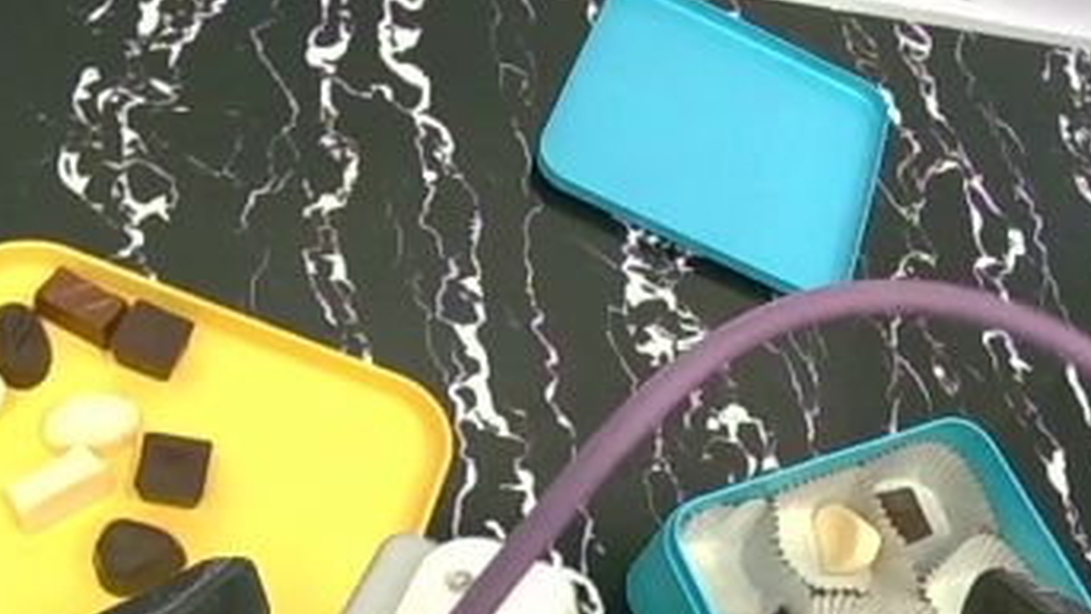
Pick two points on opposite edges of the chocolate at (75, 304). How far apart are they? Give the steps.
True size ≈ 3.5 cm
Edges: (43, 288), (117, 325)
Apparent size = sqrt((117 - 43)^2 + (325 - 288)^2) = 83 px
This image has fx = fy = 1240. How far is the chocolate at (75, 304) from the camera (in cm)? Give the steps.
Depth = focal length * true size / apparent size = 1240 * 3.5 / 83 = 52.3 cm
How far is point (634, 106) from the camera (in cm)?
70.4
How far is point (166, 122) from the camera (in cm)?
60.0
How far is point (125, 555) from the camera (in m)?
0.474
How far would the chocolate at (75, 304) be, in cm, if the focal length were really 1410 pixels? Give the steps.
Depth = focal length * true size / apparent size = 1410 * 3.5 / 83 = 59.5 cm
